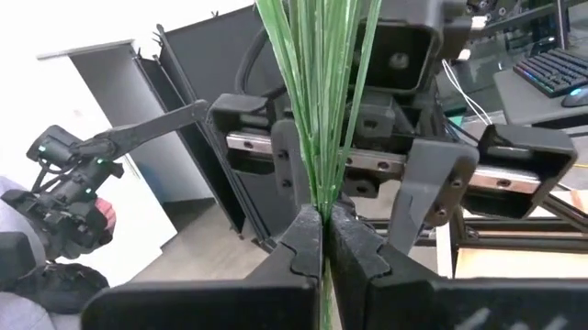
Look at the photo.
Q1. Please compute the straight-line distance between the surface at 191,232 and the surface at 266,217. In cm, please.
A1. 136.1 cm

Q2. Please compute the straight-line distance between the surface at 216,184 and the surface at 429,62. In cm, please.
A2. 260.6 cm

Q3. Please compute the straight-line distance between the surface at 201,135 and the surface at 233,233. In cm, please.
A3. 103.1 cm

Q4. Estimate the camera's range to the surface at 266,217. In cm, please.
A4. 244.2 cm

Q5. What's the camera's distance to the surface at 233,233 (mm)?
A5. 2920 mm

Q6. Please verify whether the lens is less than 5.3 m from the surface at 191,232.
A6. yes

